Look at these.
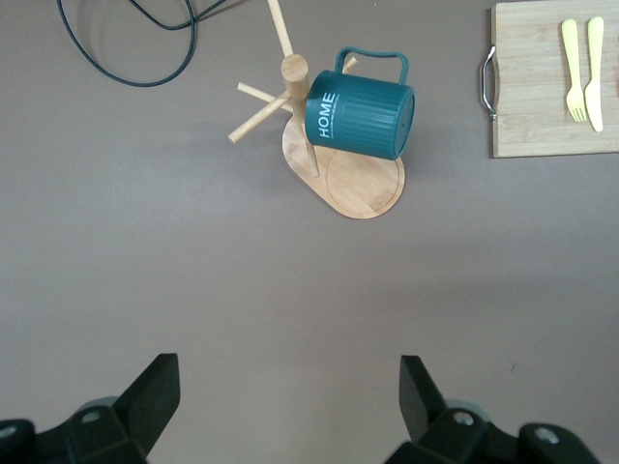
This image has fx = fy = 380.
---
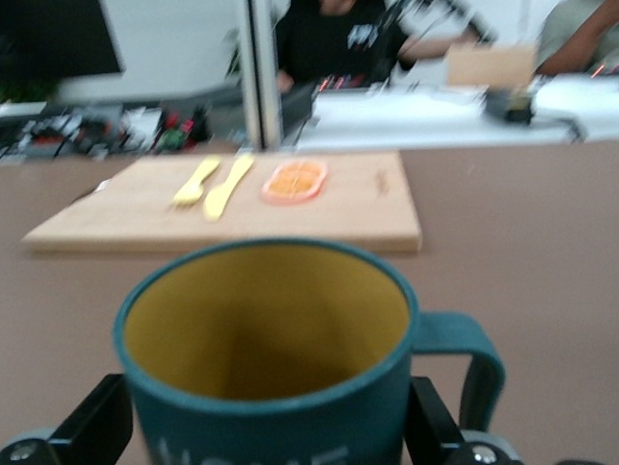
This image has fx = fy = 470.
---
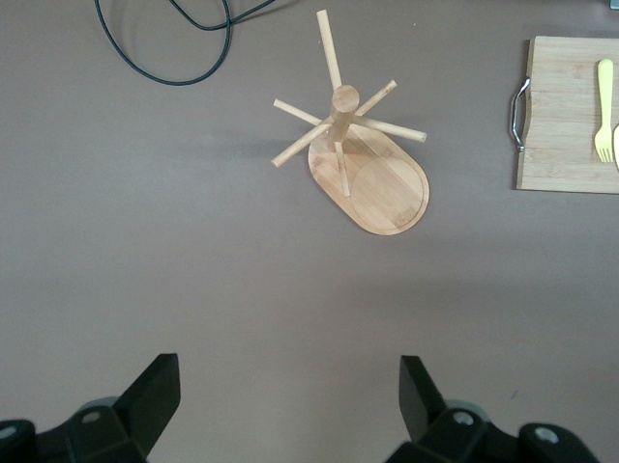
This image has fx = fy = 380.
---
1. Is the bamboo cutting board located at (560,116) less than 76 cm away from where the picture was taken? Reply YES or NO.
YES
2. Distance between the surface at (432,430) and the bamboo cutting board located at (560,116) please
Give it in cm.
About 65.8 cm apart.
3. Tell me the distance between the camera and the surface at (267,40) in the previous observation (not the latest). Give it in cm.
It's 62.5 cm away.
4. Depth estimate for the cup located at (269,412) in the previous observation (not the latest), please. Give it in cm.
Its depth is about 9.3 cm.
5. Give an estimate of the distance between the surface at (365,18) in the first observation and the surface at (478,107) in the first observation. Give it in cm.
Roughly 23.7 cm.
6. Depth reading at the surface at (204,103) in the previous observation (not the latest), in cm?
It's 78.6 cm away.
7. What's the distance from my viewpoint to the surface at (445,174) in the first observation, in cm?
I'd estimate 62.2 cm.
